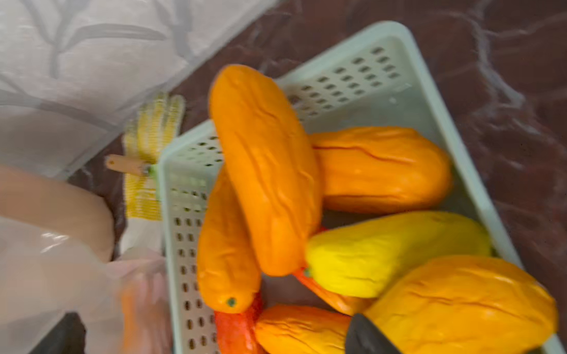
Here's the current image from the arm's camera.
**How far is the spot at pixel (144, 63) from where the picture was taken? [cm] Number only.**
47.2

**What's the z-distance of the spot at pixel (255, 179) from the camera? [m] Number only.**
0.261

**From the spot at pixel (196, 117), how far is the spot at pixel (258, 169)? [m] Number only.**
0.228

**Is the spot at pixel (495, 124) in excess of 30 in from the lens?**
no

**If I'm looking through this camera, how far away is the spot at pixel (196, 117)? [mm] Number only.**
452

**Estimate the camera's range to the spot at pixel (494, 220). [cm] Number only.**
22.2

